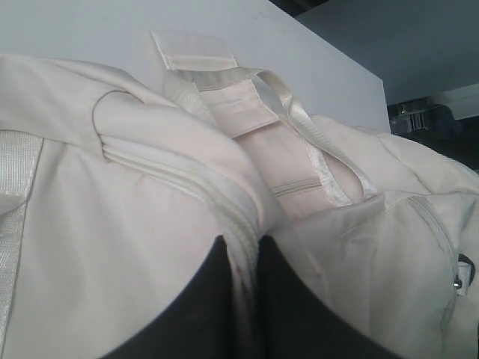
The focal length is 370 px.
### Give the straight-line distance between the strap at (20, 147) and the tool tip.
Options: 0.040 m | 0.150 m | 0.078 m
0.150 m

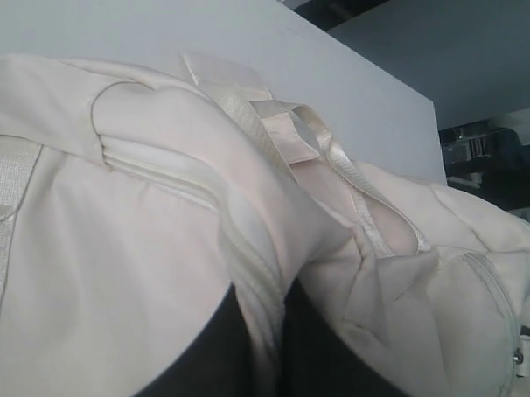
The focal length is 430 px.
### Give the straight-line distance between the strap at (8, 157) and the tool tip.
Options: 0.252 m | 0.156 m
0.156 m

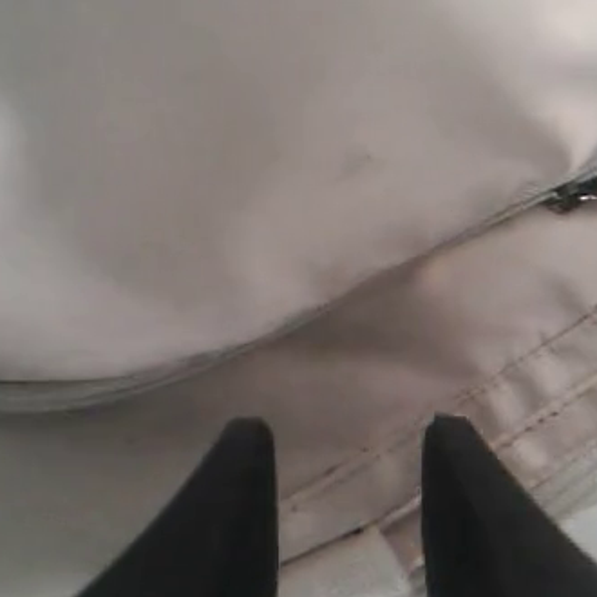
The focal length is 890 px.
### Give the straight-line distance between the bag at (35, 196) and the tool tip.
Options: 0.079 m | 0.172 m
0.079 m

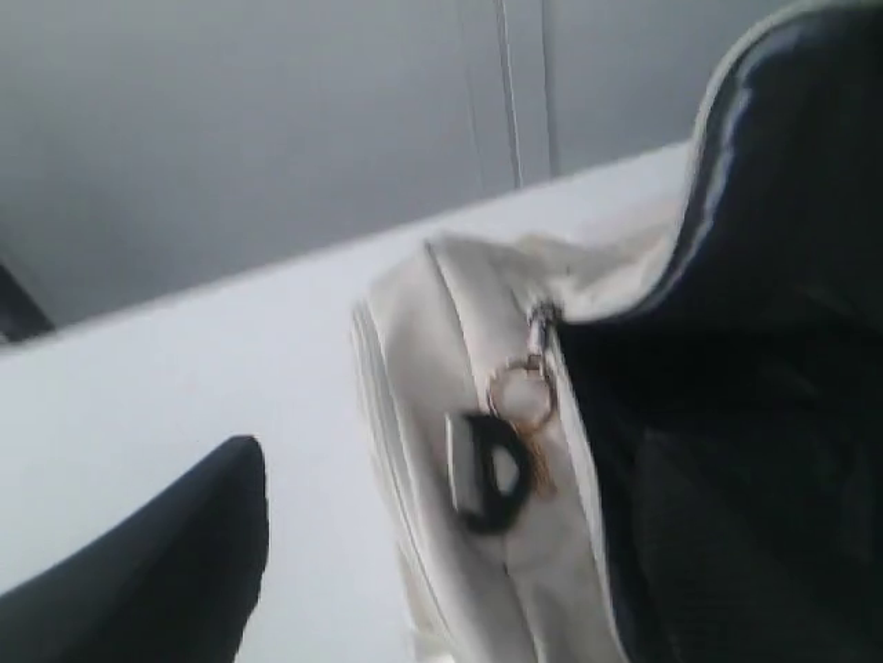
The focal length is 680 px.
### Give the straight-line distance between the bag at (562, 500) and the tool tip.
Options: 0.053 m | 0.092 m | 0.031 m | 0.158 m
0.158 m

